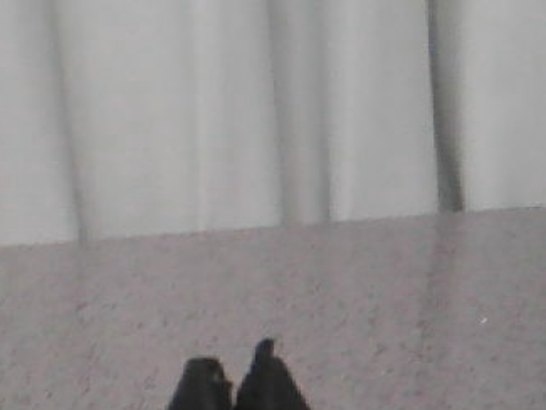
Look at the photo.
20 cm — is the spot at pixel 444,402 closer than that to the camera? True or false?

false

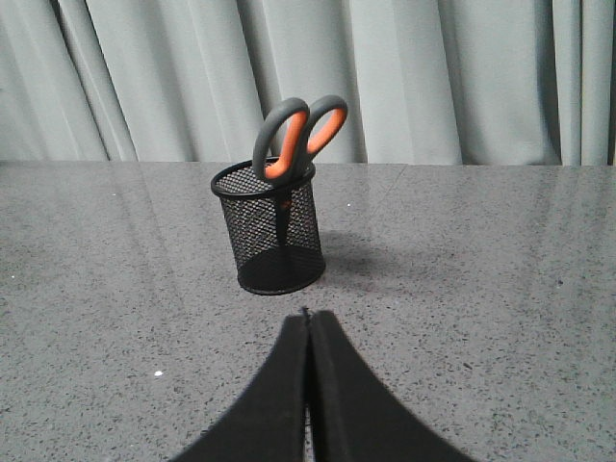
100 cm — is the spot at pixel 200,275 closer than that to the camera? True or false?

true

